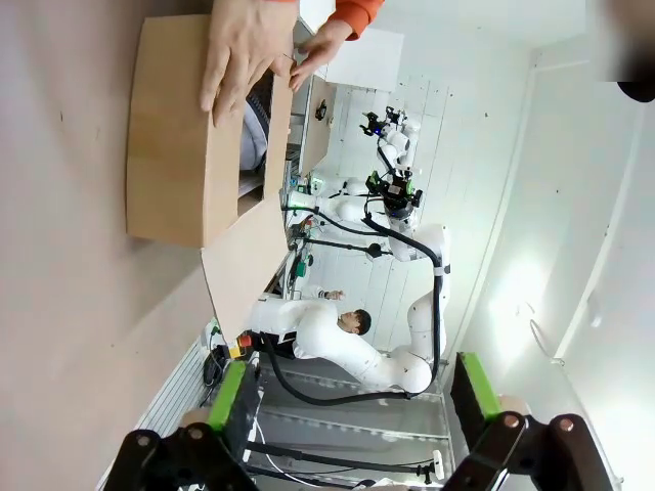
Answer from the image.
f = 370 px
point-to-point distance pixel (296, 177)–the box at (185, 134): 1.72m
nearer to lens (the box at (185, 134) / pixel (467, 194)): the box at (185, 134)
pixel (215, 82) z-depth: 0.32m
real distance pixel (237, 127) to pixel (215, 82): 0.10m
